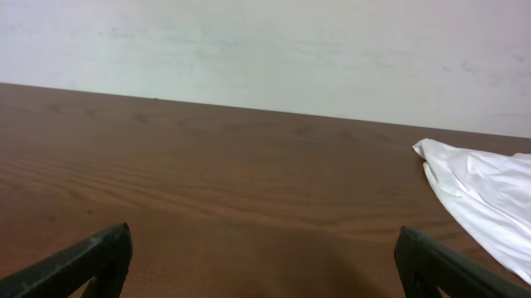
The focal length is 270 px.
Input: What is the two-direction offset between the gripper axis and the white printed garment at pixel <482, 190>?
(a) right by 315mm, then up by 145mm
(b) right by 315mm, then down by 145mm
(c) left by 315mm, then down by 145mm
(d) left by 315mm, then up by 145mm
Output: (b)
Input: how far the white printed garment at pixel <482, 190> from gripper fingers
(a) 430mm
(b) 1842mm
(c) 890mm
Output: (a)
